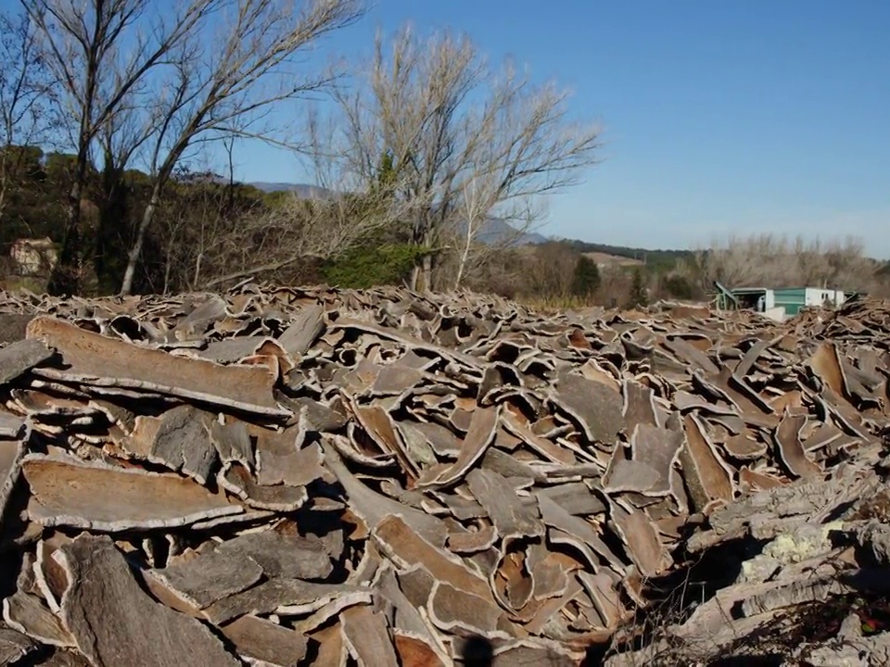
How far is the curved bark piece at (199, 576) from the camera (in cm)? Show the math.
Endpoints: (148, 573), (263, 571)
Actual span ≈ 34.0 cm
Span in pixels = sqrt((263 - 148)^2 + (573 - 571)^2) = 115 px
Focal length ≈ 770 px
Depth = focal length * actual span / span in pixels = 770 * 34.0 / 115 = 227.7 cm
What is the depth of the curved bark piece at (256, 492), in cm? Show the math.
Endpoints: (217, 474), (302, 505)
Actual span ≈ 29.5 cm
Span in pixels = sqrt((302 - 217)^2 + (505 - 474)^2) = 90 px
Depth = focal length * actual span / span in pixels = 770 * 29.5 / 90 = 252.4 cm
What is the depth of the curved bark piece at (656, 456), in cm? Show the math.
Endpoints: (651, 425), (651, 495)
Actual span ≈ 31.8 cm
Span in pixels = 495 - 425 = 70 px
Depth = focal length * actual span / span in pixels = 770 * 31.8 / 70 = 349.8 cm
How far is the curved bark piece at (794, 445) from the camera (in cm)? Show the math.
Endpoints: (786, 414), (804, 477)
Actual span ≈ 32.7 cm
Span in pixels = sqrt((804 - 786)^2 + (477 - 414)^2) = 66 px
Depth = focal length * actual span / span in pixels = 770 * 32.7 / 66 = 381.5 cm
